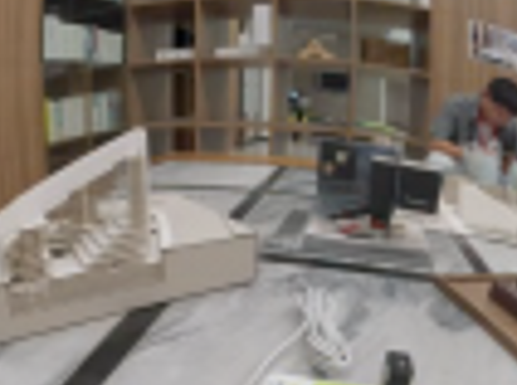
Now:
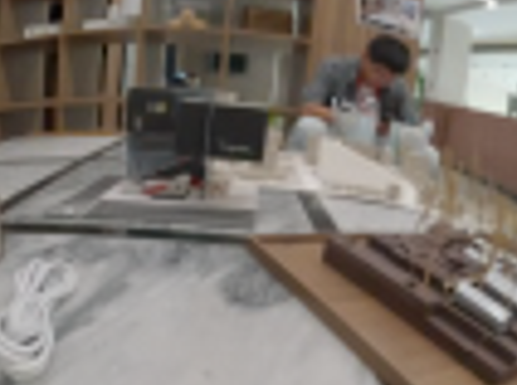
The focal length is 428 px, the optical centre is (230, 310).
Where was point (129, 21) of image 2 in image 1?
[260, 50]
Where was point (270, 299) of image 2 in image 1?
[463, 324]
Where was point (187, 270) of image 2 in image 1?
[402, 300]
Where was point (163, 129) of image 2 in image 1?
[348, 176]
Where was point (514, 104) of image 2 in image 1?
out of view
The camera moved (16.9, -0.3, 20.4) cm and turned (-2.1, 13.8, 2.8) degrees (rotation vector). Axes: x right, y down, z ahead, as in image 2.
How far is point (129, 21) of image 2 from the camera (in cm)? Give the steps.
Same point in image 1: (260, 50)
Lens distortion: too large to triangulate
Depth by eye ≈ 230.3 cm
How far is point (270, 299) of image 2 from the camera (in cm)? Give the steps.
Same point in image 1: (463, 324)
Lens distortion: too large to triangulate
Depth by eye ≈ 47.1 cm
